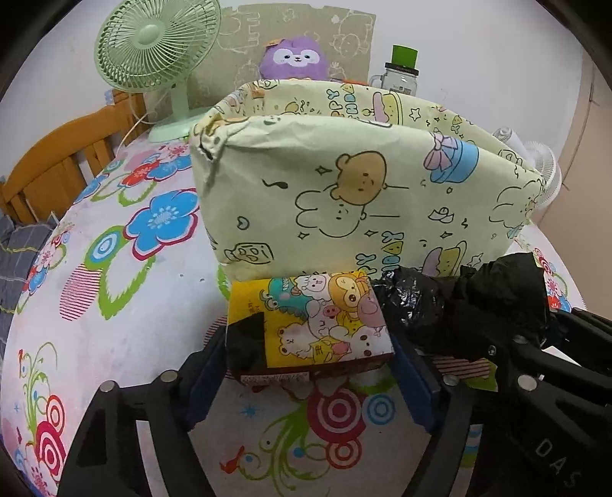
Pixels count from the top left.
[request] Does the cartoon-printed tissue pack seen at column 302, row 328 measure less than 0.03 metres from side to side? Reply YES or NO.
[reply] NO.
[request] Say how far the cream cartoon-print bin seen at column 300, row 190 is from the cartoon-printed tissue pack seen at column 302, row 328. In m, please. No need to be exact.
[reply] 0.06 metres.
[request] Tell me the distance from the camera to the cream cartoon-print bin seen at column 300, row 190. In m, please. No need to be exact.
[reply] 0.08 metres.
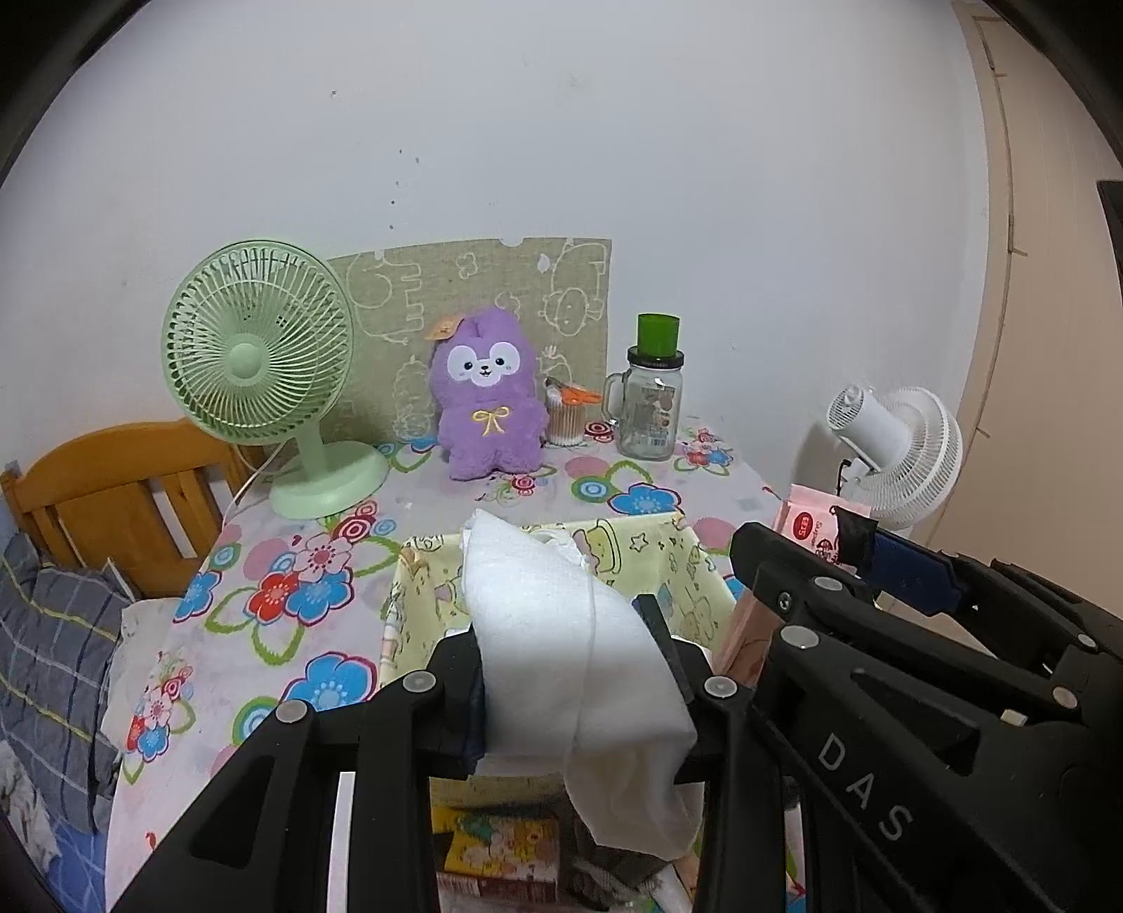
[request] Does the purple plush toy seen at column 481, row 375 measure less than 0.2 metres from side to side? Reply YES or NO.
[reply] YES.
[request] Say how far the white cloth seen at column 582, row 692 is from the purple plush toy seen at column 481, row 375. In m, please. No need to be exact.
[reply] 0.48 metres.
[request] Tell me the distance from the camera to the green fan seen at column 259, row 334. In m, please. No need to be exact.
[reply] 0.30 metres.
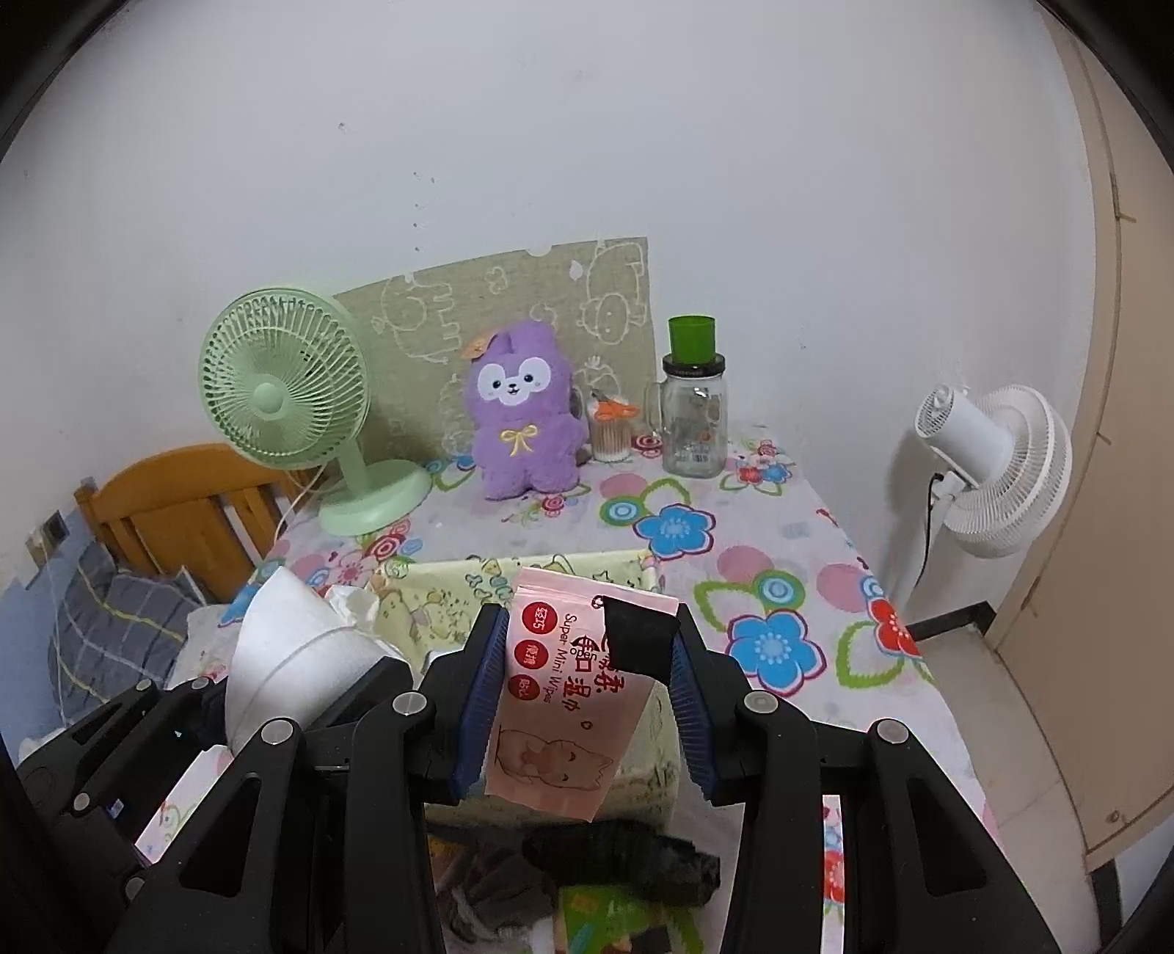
[request] Does the fuzzy purple plush seen at column 527, row 435 measure less than 0.06 metres from side to side? Reply YES or NO.
[reply] NO.
[request] Say how far the fuzzy purple plush seen at column 527, row 435 is from the pink packet seen at column 569, row 713. In m, please. No need to be exact.
[reply] 0.44 metres.
[request] Tell me the distance from the camera to the fuzzy purple plush seen at column 527, row 435. In m, please. No need to be exact.
[reply] 0.52 metres.
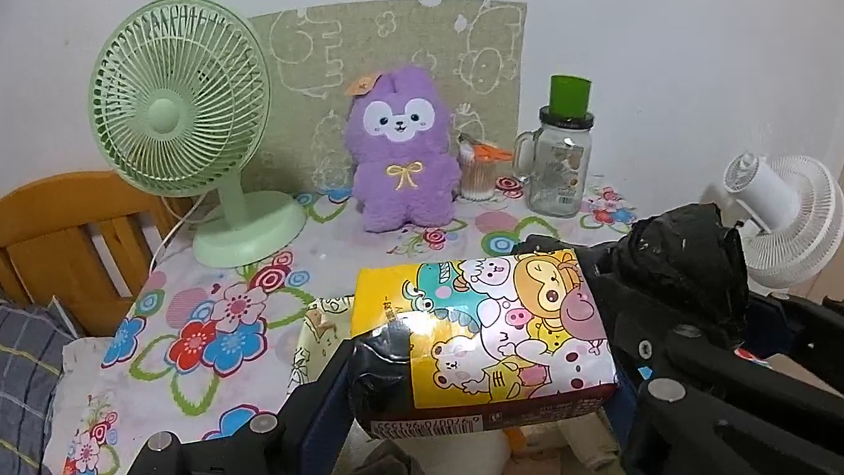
[request] Does the yellow cartoon-printed tissue pack seen at column 461, row 346 measure less than 0.1 metres from side to side? Reply YES or NO.
[reply] YES.
[request] Say how far the green fan seen at column 180, row 82 is from the yellow cartoon-printed tissue pack seen at column 461, row 346. In m, please. No need to be exact.
[reply] 0.35 metres.
[request] Tell me the distance from the camera to the purple plush toy seen at column 398, row 127. In m, please. No need to be exact.
[reply] 0.46 metres.
